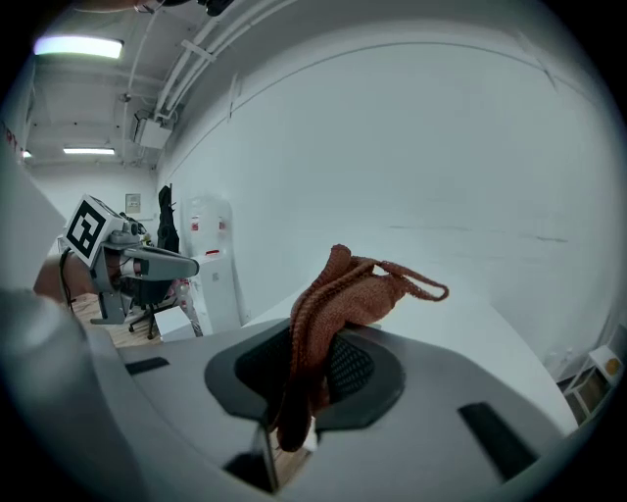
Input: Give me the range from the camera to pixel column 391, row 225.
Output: Approx. 0.571 m
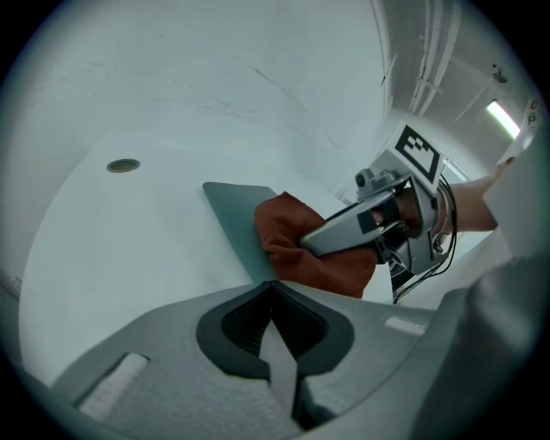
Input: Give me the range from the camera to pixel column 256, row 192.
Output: Approx. 0.252 m
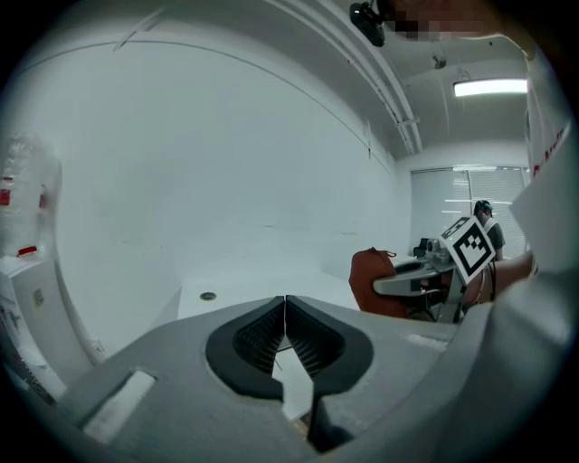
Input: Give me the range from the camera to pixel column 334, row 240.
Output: Approx. 1.071 m
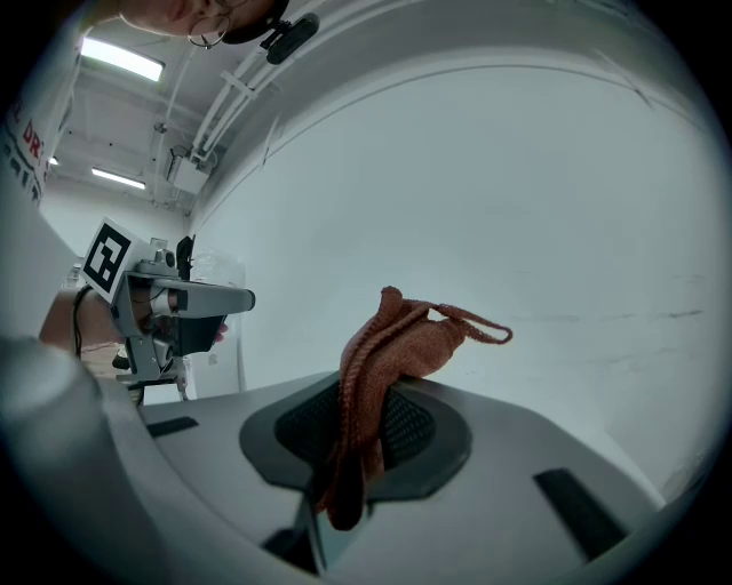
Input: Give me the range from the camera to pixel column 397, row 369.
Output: Approx. 0.083 m
